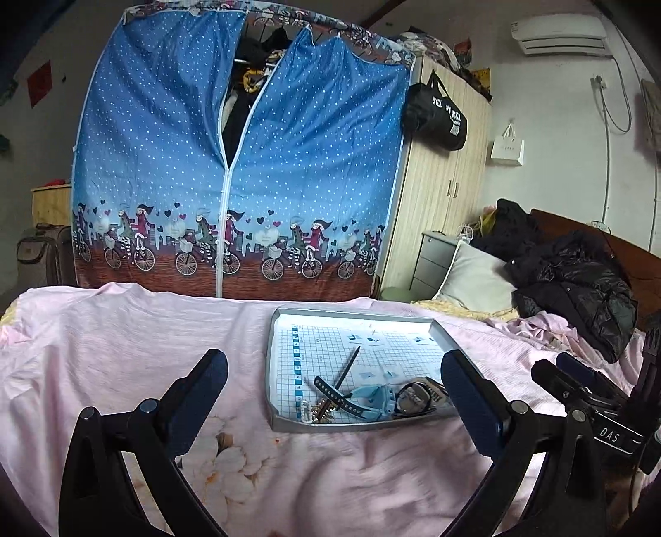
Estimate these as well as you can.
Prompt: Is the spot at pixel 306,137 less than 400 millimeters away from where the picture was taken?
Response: No.

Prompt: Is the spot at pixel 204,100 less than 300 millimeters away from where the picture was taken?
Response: No.

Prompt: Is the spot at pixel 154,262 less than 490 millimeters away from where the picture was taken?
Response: No.

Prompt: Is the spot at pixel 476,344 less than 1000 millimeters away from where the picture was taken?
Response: Yes.

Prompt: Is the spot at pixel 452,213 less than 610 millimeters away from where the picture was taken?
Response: No.

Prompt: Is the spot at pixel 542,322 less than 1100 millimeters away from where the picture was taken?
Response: Yes.

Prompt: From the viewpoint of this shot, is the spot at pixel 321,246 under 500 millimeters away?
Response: No.

